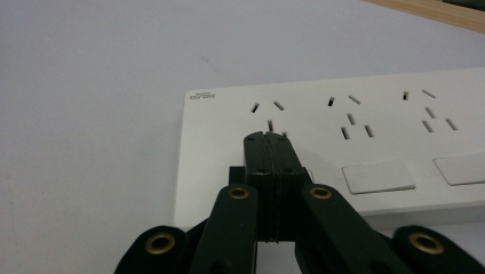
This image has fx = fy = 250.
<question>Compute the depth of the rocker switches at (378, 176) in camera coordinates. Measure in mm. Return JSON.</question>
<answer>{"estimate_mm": 112}</answer>
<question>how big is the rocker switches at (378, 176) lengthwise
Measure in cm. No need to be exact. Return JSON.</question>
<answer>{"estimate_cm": 3}</answer>
